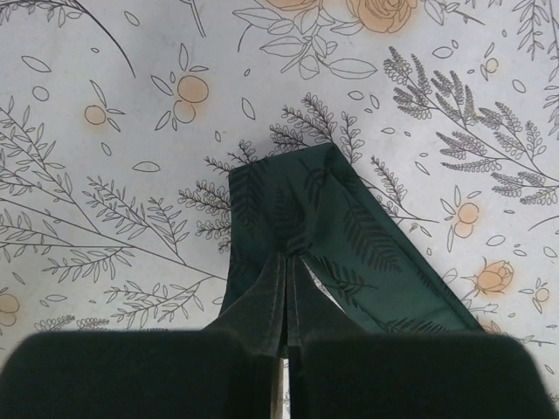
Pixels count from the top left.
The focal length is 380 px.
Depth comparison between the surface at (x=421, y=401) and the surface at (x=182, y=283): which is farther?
The surface at (x=182, y=283) sits farther back.

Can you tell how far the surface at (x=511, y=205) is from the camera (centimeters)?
I'd say 17.6cm.

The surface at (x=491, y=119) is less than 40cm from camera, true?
yes

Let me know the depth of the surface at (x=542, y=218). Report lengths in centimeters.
Roughly 17.9cm.

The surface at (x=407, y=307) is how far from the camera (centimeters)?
18.6cm.

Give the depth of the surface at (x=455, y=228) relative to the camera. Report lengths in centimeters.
It's roughly 17.8cm from the lens.

